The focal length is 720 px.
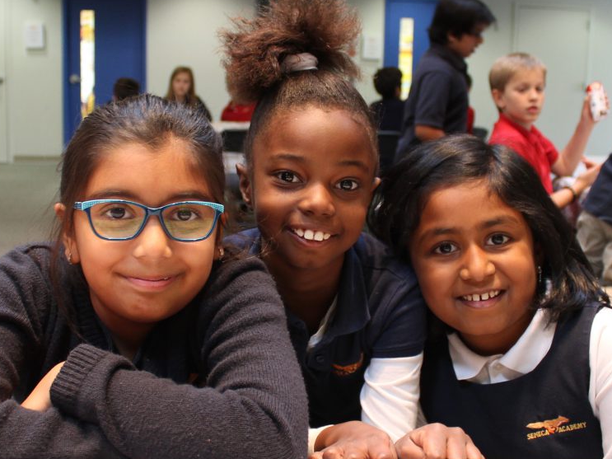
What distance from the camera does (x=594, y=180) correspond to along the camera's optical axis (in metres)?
2.90

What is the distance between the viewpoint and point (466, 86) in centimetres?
326

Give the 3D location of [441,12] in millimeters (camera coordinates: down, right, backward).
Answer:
(-955, 599, -3224)

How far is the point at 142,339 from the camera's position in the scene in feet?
3.67

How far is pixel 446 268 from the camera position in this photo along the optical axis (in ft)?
3.93

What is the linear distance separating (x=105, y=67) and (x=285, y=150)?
914 cm

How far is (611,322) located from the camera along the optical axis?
117cm

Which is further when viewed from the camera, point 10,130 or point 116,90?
point 10,130

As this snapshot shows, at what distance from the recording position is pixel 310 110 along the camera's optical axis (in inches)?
48.9

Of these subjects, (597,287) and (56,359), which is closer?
(56,359)

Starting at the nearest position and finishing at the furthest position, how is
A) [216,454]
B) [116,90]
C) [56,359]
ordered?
[216,454] < [56,359] < [116,90]

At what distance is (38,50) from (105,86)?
957 millimetres

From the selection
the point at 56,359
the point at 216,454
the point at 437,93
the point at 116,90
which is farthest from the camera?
the point at 437,93

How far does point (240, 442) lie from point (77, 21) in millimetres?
9834

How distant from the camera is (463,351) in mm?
1239

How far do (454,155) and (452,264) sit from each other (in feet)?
0.65

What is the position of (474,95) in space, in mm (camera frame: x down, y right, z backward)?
(-1822, 2293, -9915)

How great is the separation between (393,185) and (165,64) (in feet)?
29.2

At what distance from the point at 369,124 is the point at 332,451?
2.11 ft

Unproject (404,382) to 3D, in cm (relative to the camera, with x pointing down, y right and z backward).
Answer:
(25, 16, -119)

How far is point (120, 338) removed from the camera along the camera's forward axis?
3.63 feet

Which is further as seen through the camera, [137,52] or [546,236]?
[137,52]

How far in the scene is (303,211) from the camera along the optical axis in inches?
47.4
